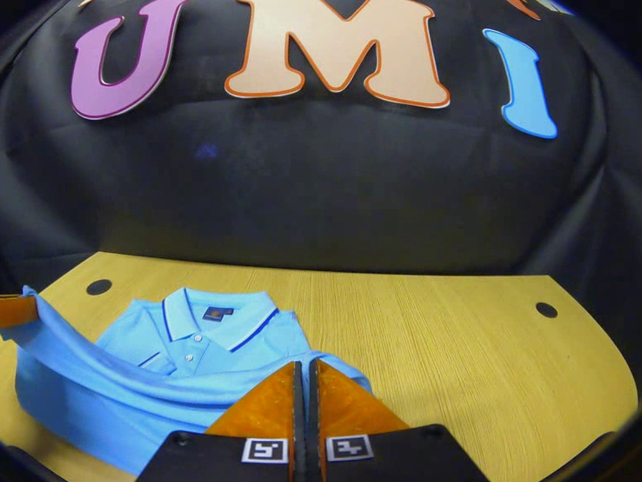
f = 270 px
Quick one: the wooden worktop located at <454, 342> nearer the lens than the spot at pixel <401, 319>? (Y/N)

Y

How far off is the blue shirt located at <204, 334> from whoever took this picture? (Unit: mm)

approx. 305 mm

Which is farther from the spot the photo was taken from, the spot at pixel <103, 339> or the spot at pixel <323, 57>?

the spot at pixel <323, 57>

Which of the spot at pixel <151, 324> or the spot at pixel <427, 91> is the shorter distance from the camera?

the spot at pixel <151, 324>

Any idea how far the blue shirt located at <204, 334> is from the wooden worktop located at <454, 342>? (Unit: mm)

approx. 333 mm

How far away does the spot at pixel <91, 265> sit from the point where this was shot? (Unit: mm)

approx. 400 mm

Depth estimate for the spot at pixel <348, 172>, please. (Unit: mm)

approx. 406 mm

